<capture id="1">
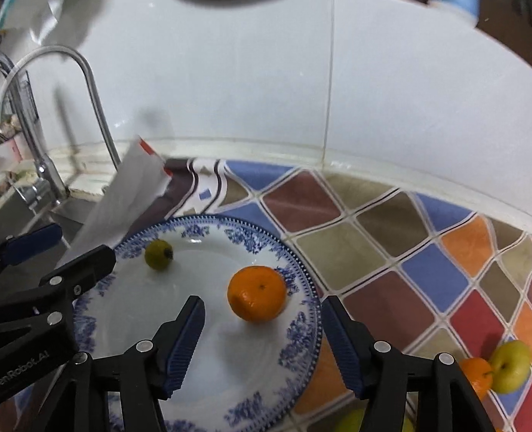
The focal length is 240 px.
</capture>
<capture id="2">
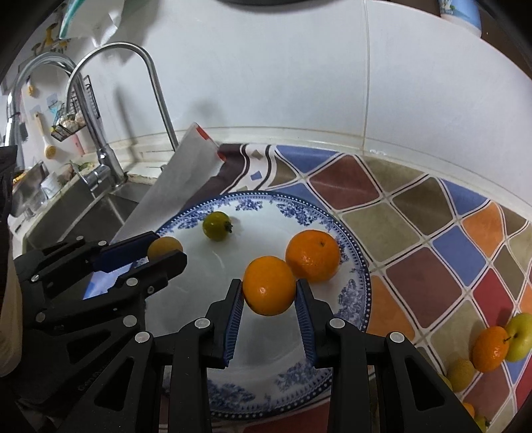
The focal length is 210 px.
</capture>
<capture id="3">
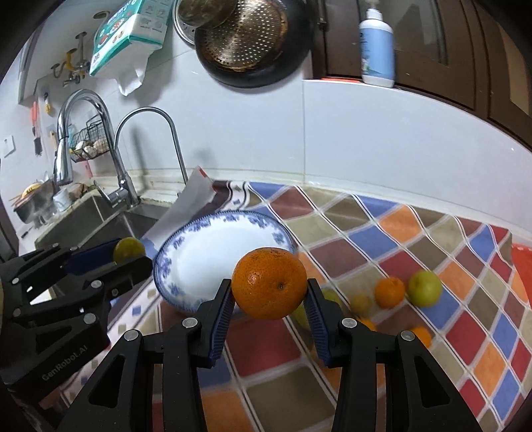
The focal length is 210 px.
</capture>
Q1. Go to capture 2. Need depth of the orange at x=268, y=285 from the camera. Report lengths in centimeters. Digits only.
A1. 10.2

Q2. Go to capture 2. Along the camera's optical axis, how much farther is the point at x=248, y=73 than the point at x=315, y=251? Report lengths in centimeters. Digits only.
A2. 7.0

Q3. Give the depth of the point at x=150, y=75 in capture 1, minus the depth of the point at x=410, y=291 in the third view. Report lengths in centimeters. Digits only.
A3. 3.9

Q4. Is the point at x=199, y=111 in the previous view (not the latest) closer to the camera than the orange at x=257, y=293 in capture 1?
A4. no

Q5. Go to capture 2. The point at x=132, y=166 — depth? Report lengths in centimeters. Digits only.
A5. 41.5

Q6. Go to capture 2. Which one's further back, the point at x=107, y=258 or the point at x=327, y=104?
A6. point at x=327, y=104

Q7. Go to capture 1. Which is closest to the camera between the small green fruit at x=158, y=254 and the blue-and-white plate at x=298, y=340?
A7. blue-and-white plate

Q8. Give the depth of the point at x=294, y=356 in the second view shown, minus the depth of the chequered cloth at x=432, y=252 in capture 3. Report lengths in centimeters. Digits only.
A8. -15.7

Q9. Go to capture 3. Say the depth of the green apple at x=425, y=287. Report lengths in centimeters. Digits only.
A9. 18.6

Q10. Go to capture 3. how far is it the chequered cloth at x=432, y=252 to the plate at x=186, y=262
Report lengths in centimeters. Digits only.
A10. 41.8

